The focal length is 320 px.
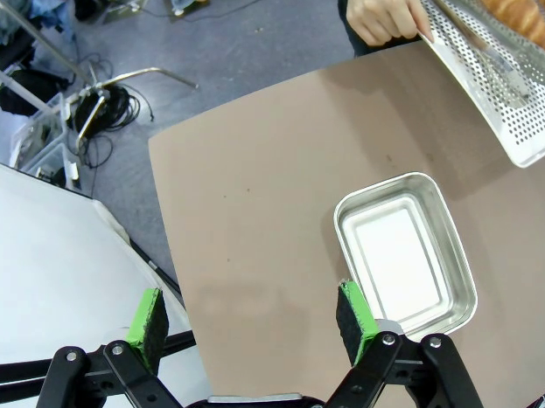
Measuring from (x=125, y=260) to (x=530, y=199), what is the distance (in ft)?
4.401

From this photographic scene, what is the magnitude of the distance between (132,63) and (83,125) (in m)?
0.474

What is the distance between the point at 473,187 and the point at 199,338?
0.415 m

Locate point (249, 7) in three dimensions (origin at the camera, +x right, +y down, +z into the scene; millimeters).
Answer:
(-124, -1145, 1603)

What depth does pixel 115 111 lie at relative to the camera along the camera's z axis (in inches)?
61.57

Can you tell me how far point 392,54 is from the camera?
433 mm

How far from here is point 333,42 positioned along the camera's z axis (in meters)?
1.445

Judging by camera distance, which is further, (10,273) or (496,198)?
(10,273)

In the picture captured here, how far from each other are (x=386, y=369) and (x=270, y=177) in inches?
13.61

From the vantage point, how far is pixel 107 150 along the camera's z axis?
1.542 m

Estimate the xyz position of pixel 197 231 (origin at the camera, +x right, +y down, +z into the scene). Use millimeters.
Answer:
(-100, 37, 415)

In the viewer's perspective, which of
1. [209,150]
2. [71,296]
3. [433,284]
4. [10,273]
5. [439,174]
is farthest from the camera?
[71,296]

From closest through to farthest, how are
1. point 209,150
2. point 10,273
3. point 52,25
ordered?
1. point 209,150
2. point 10,273
3. point 52,25

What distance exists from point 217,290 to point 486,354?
1.204 ft

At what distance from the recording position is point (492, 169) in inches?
14.44

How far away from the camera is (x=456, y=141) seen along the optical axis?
0.385m

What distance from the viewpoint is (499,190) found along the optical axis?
1.177 ft

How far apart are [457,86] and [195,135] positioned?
0.405 metres

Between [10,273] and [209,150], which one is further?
[10,273]

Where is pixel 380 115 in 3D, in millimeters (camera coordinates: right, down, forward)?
(150, -122, 412)

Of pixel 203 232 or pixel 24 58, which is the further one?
pixel 24 58

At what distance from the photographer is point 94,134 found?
5.191 ft

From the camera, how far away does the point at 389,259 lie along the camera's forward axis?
1.195ft
